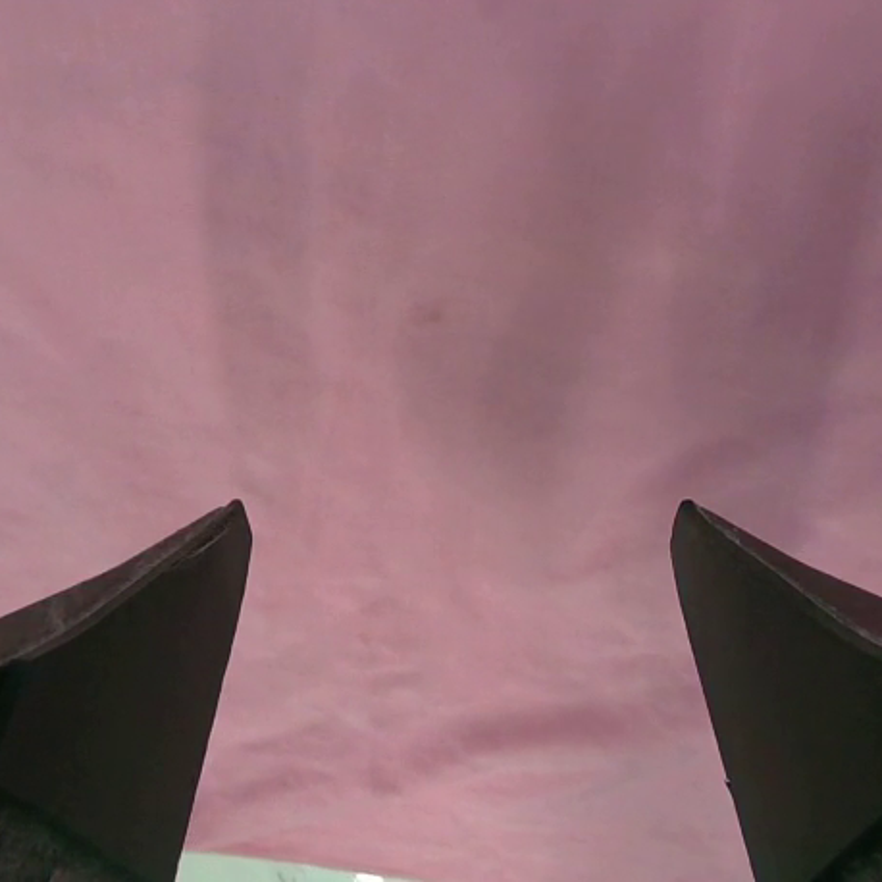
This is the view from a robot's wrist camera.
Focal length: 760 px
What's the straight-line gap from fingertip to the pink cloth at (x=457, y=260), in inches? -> 2.7 in.
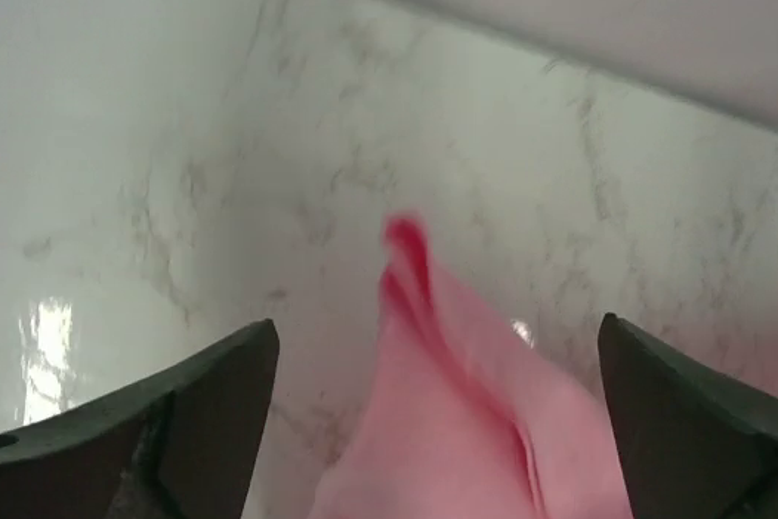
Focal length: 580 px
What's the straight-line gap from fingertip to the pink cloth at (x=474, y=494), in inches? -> 10.1 in.
